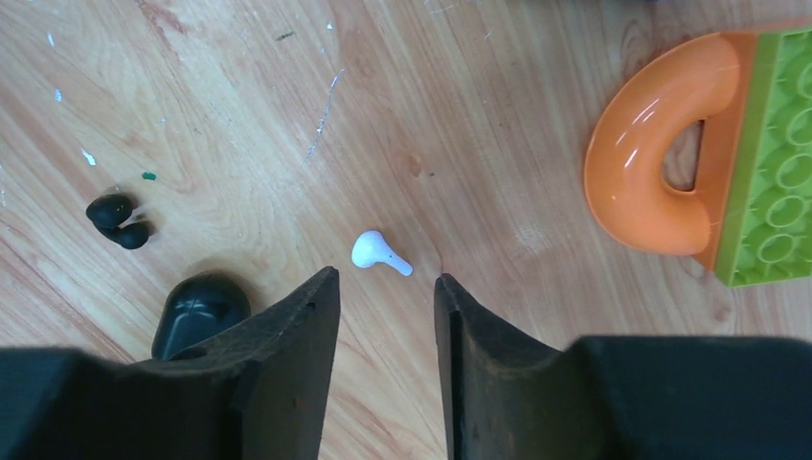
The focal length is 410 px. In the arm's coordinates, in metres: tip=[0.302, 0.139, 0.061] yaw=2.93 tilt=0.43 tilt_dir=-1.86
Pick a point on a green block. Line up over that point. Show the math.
Green block: pixel (776, 172)
Spot straight below the gripper: (386, 223)
Offset right in the image ≈ 0.141 m
Offset up in the image ≈ 0.033 m
Image right, in the arm's axes = (cos(yaw), sin(yaw)) = (cos(2.93), sin(2.93)) = (-0.978, 0.210)
Image up, in the arm's axes = (-sin(yaw), cos(yaw)) = (-0.210, -0.978)
Move = offset right × image right + offset up × image up = 0.141 × (-0.978, 0.210) + 0.033 × (-0.210, -0.978) = (-0.145, -0.003) m
Target = tip + move = (0.302, 0.139) + (-0.145, -0.003) = (0.157, 0.136) m
Distance to move = √((-0.145)² + (-0.003)²) = 0.145 m
Already lined up (within 0.02 m)? 0.145 ≥ 0.02, so no
